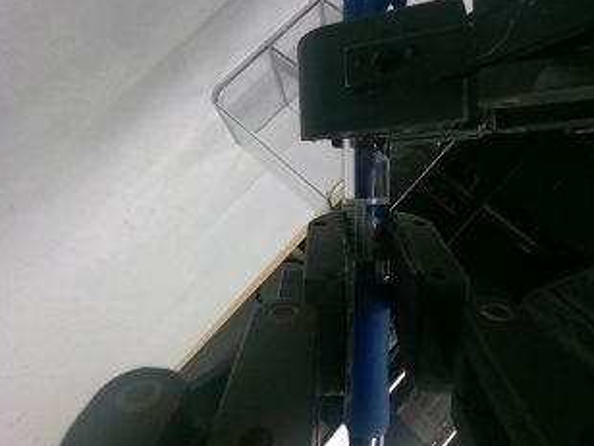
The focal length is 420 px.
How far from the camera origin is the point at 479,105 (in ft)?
0.215

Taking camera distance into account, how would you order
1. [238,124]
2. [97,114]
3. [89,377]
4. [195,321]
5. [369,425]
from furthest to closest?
[195,321] → [89,377] → [238,124] → [97,114] → [369,425]

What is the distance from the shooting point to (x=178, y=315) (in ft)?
1.225

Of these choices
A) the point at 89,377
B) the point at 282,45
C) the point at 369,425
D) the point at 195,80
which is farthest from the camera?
the point at 89,377

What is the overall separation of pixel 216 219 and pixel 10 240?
137mm

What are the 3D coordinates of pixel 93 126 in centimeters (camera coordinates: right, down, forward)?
(-8.6, -4.1, 18.4)

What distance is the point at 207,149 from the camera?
9.87 inches

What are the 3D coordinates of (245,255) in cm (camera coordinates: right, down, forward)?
(-4.7, 3.1, 39.6)

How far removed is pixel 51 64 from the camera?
0.155 meters

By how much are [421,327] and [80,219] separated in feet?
0.632

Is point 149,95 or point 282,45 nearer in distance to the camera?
point 149,95

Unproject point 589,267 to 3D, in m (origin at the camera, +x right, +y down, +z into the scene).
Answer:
(1.205, 0.183, 1.632)

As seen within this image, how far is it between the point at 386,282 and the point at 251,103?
186mm

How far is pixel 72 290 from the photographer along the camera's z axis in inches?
9.71

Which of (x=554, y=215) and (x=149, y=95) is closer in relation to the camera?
(x=149, y=95)

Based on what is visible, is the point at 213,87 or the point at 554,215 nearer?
the point at 213,87

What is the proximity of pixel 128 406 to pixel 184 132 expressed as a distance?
0.619 ft

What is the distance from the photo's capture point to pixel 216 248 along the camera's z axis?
34.1cm

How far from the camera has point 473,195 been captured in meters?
1.738

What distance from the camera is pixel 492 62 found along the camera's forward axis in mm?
61

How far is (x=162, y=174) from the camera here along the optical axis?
0.236 meters

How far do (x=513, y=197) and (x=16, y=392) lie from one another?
1.883 metres

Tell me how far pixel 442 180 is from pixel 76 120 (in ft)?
5.808
